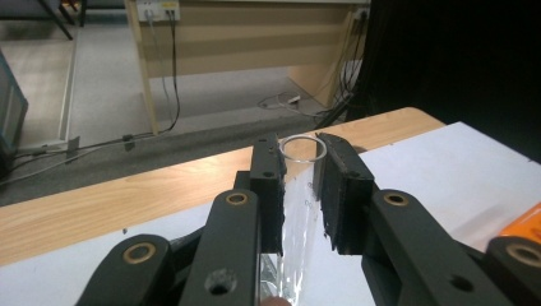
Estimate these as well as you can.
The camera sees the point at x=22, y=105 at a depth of 147 centimetres.
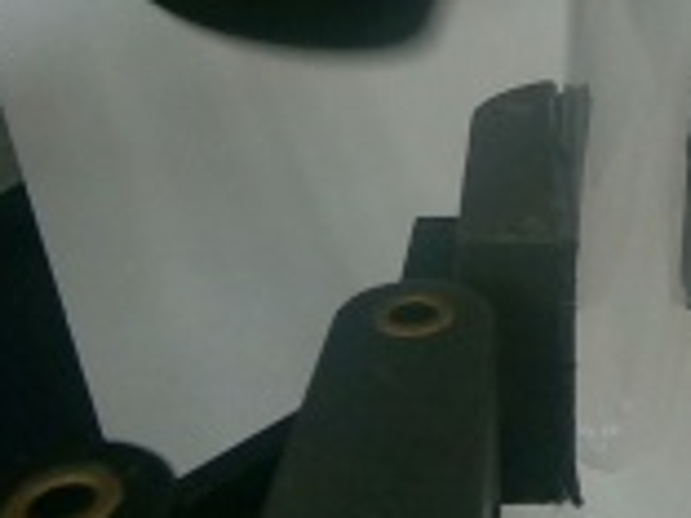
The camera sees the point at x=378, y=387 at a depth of 7 centimetres.
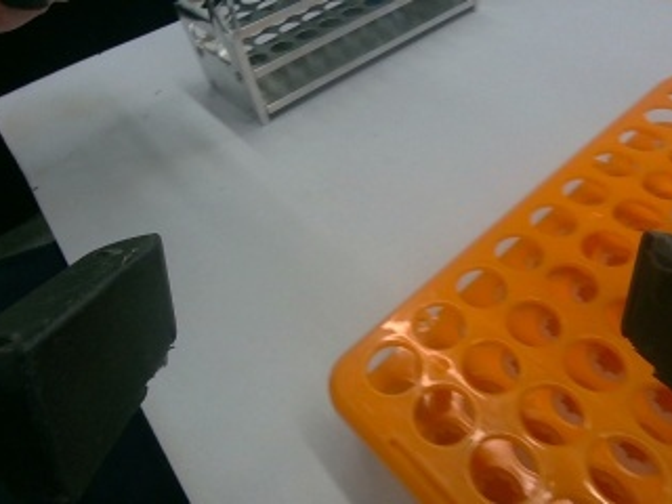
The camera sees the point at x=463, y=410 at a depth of 14 centimetres.
